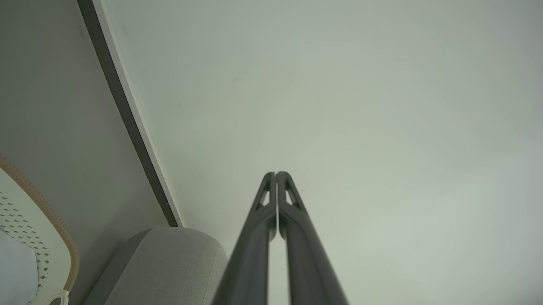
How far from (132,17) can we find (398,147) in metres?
0.858

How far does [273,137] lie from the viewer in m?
0.684

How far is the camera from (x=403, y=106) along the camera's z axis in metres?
0.606

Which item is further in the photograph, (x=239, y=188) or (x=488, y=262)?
(x=488, y=262)

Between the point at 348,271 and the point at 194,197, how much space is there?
2.999ft

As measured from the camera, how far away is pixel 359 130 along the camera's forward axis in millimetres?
659

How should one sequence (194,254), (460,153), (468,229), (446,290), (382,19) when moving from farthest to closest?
1. (446,290)
2. (468,229)
3. (460,153)
4. (194,254)
5. (382,19)

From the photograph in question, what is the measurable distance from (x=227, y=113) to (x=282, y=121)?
0.175 metres

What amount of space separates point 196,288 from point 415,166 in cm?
79.2

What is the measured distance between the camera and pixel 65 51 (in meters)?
0.465

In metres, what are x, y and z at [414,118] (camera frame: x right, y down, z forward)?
(0.439, -0.132, 0.625)

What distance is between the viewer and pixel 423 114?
0.616 meters

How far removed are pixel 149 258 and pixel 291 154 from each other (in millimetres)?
527

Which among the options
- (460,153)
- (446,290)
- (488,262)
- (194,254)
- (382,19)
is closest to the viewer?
(382,19)

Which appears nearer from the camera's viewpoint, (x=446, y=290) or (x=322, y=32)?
(x=322, y=32)

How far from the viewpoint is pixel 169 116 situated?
65.5cm

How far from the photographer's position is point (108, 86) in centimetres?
59.8

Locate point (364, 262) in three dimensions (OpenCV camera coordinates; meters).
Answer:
(0.486, 0.532, 1.072)

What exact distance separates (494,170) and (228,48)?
0.986m

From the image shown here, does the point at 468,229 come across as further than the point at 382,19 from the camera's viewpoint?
Yes

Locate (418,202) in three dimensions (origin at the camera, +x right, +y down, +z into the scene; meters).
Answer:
(0.590, 0.167, 0.816)

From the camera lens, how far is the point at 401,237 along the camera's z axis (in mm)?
947

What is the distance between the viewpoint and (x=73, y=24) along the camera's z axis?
1.567 ft
